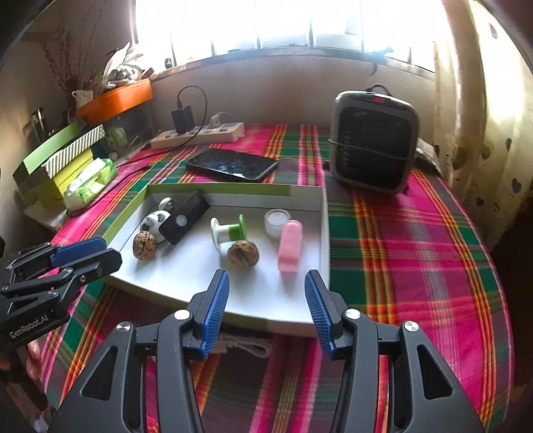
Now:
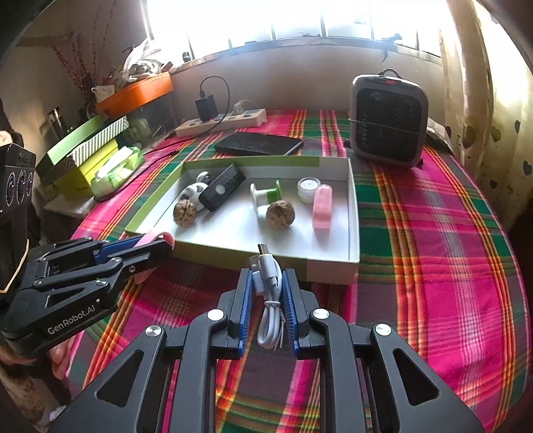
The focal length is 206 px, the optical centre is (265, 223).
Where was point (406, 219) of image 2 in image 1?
[386, 259]
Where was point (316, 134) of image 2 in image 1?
[294, 152]
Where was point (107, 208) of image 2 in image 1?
[77, 225]
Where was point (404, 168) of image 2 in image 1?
[388, 195]
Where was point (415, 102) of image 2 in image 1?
[405, 124]
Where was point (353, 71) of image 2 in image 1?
[340, 85]
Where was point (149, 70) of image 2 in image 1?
[128, 76]
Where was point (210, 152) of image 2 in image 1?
[181, 170]
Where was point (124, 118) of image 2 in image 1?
[100, 127]
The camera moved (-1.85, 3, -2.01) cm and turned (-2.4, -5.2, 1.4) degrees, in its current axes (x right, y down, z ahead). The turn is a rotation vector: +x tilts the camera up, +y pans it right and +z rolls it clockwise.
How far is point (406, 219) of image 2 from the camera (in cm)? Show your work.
In image 1: (386, 259)
Lens distortion: too large to triangulate
Depth ≈ 19.0 cm
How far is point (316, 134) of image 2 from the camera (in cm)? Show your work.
In image 1: (294, 152)
Lens distortion: too large to triangulate
Depth ≈ 37.2 cm
